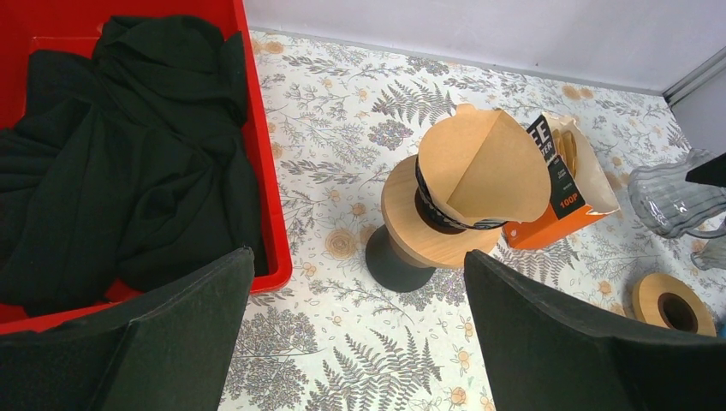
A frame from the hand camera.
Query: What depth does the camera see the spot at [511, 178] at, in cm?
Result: 31 centimeters
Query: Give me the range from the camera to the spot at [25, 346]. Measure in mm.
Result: 50 millimeters
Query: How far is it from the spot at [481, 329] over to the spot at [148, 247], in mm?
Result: 323 millimeters
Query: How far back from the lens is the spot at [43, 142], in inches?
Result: 14 inches
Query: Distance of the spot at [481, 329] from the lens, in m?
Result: 0.13 meters
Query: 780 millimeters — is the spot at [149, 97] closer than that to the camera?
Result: yes
